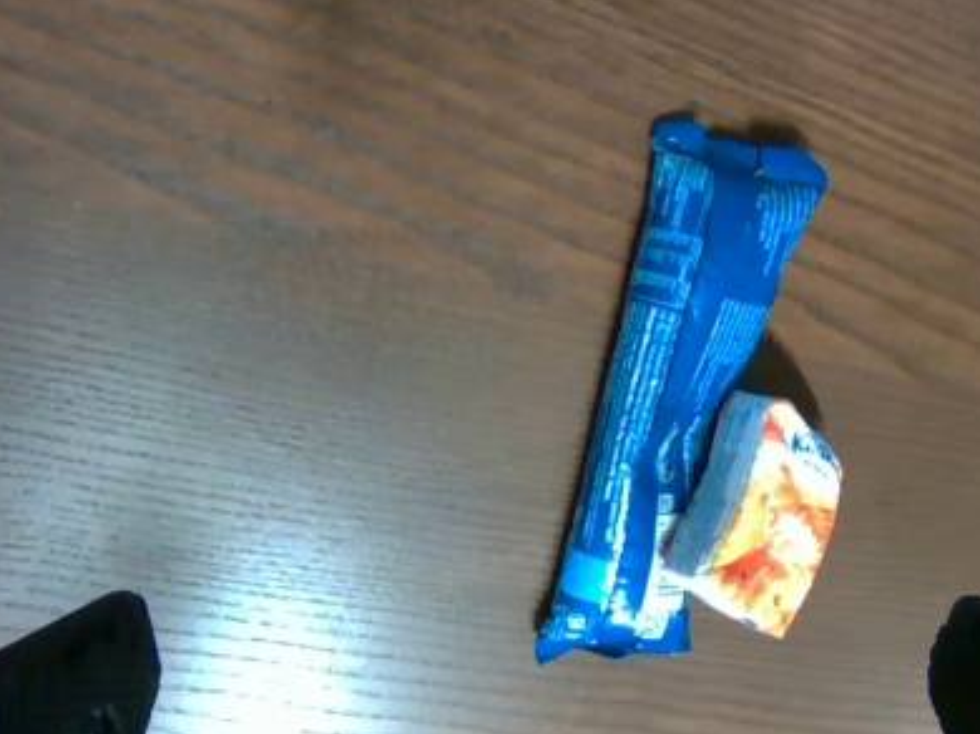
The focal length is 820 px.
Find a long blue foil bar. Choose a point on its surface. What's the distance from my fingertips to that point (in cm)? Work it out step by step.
Where the fingertips would meet: at (531, 643), depth ≈ 9.5 cm
Long blue foil bar: at (737, 189), depth ≈ 27.1 cm
Forward = object depth - fingertip depth = 27.1 - 9.5 = 17.6 cm
Right of the fingertips ≈ 6.7 cm
Down from the fingertips ≈ -8.8 cm
Total distance = √(forward² + right² + down²) = √(17.6² + 6.7² + (-8.8)²) = 20.8 cm
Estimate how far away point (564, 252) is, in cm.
28.4
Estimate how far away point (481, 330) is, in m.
0.282
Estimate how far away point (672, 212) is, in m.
0.274
